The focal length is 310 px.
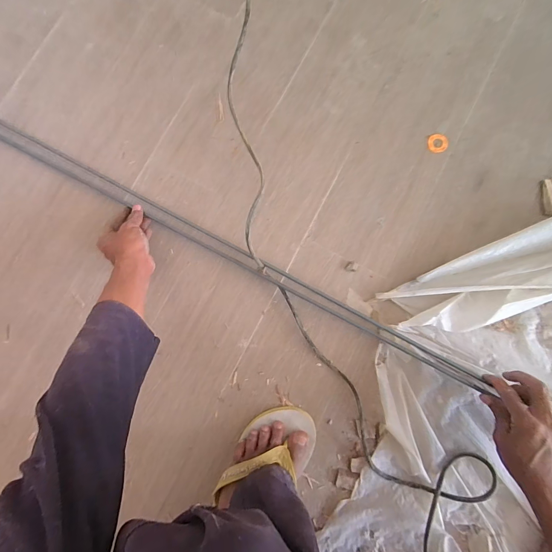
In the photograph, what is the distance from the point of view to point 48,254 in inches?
20.49

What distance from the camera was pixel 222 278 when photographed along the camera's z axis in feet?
1.629

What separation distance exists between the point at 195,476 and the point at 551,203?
685 millimetres

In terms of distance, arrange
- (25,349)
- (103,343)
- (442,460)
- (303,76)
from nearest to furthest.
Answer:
1. (103,343)
2. (442,460)
3. (25,349)
4. (303,76)

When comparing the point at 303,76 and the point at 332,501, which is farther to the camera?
the point at 303,76

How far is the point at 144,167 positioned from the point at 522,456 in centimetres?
66.6

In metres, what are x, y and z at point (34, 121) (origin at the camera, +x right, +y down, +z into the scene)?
(-0.428, -0.274, 0.556)

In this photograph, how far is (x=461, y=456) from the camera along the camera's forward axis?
0.448 meters

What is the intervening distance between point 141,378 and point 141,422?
0.591 feet

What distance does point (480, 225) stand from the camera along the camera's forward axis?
487 millimetres

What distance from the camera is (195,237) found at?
0.508 m

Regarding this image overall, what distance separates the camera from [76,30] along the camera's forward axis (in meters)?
0.581

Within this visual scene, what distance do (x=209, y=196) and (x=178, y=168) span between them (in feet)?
0.249

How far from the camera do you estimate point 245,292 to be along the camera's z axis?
0.492 meters

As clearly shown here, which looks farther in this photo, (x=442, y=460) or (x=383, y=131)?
(x=383, y=131)

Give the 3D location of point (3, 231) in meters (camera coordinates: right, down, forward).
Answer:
(-0.458, -0.075, 0.526)

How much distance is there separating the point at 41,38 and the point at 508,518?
43.04 inches

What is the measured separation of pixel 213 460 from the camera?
463mm

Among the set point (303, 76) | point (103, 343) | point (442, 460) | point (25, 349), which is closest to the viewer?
point (103, 343)

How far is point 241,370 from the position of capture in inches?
18.76

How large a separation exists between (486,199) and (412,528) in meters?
0.493

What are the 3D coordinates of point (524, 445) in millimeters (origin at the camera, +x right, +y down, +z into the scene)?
(289, 197, 364)

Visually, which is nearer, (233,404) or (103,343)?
(103,343)
